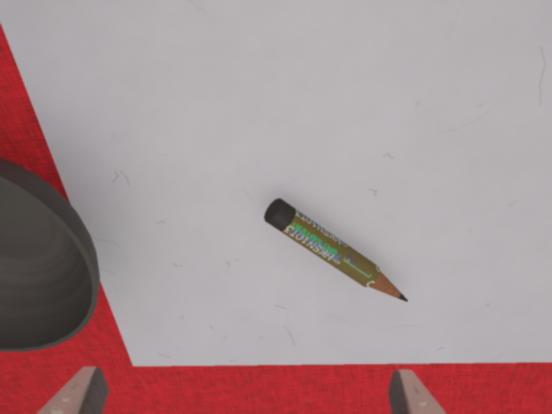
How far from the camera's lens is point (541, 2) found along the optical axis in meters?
0.197

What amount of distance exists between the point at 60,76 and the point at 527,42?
21.7cm

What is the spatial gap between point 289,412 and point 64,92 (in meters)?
0.301

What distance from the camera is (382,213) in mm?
264

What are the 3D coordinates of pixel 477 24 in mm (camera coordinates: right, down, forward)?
(89, -80, 203)

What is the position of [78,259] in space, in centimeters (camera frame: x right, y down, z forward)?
(-11.8, 3.1, 27.6)

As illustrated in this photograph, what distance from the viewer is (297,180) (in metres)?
0.253

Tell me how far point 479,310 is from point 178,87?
0.236m

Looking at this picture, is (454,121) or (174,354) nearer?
(454,121)

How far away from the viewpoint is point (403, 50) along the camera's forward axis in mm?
211

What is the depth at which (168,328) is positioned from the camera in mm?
327

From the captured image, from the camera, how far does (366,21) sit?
204 millimetres

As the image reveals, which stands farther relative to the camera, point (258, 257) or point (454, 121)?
point (258, 257)

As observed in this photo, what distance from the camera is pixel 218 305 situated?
0.312 meters

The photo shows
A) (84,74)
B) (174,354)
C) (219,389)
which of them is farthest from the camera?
(219,389)

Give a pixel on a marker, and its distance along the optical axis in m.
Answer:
[328, 247], 0.261 m

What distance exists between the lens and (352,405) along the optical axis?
1.239 feet

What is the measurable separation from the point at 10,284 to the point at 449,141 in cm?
27.4
